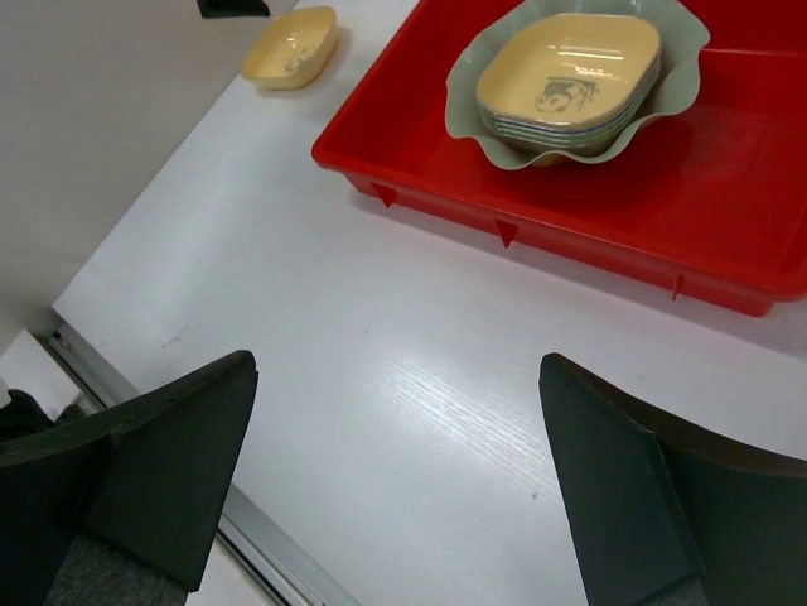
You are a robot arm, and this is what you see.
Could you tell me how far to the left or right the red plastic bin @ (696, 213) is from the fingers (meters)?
0.234 meters to the right
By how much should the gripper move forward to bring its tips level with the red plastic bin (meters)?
0.231 meters
